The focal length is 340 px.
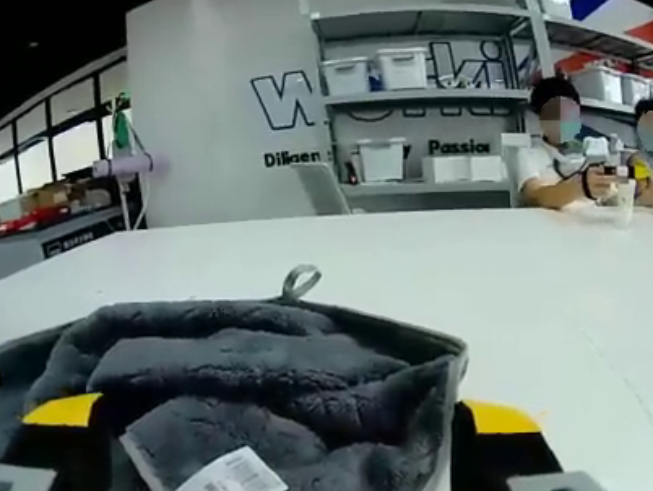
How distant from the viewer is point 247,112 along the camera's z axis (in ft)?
8.207

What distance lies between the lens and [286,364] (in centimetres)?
18.7

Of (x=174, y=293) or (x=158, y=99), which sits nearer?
(x=174, y=293)

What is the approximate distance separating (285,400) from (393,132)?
2.483 meters

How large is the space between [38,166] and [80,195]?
2382mm

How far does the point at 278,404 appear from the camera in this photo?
17.7 centimetres

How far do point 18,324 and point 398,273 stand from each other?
0.610 meters

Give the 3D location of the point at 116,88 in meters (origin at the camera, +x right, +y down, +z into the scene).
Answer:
(-2.275, -1.760, 2.961)

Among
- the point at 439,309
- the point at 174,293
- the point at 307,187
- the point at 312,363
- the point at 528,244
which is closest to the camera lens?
the point at 312,363

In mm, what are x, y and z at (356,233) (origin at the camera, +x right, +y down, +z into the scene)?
(68, -27, 765)

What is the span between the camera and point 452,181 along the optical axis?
192.0cm

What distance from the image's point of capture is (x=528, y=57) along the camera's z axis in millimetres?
2068

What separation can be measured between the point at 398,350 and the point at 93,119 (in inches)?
166.79

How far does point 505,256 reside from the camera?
20.77 inches

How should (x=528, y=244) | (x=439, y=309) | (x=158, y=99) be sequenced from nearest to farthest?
1. (x=439, y=309)
2. (x=528, y=244)
3. (x=158, y=99)

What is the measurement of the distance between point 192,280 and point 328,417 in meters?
0.433

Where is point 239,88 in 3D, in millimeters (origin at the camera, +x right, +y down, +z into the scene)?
(-664, -1253, 2450)

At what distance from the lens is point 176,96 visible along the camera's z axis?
240.2cm

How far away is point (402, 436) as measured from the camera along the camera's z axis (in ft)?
0.569

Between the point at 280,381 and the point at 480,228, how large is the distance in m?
0.671

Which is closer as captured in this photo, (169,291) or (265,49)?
(169,291)

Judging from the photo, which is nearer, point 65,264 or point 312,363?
point 312,363

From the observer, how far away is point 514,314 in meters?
0.341
